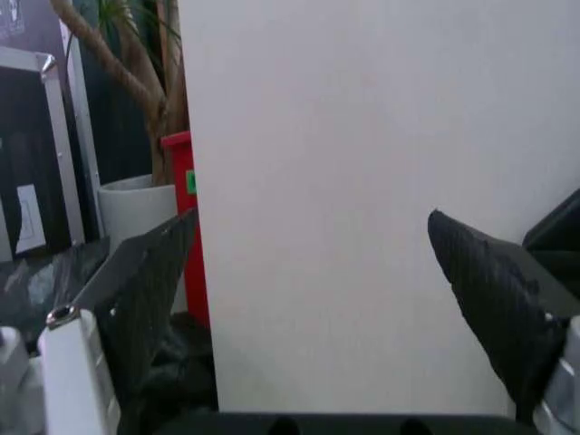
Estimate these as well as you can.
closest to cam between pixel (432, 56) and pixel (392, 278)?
pixel (432, 56)
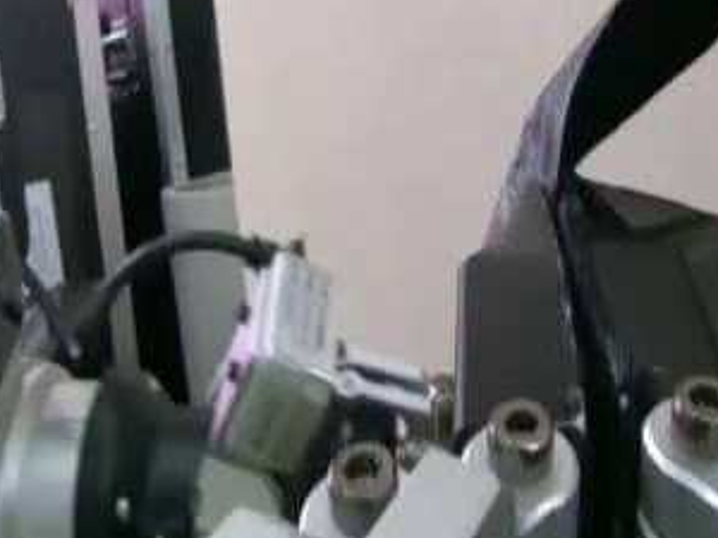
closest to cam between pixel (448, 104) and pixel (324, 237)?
pixel (448, 104)
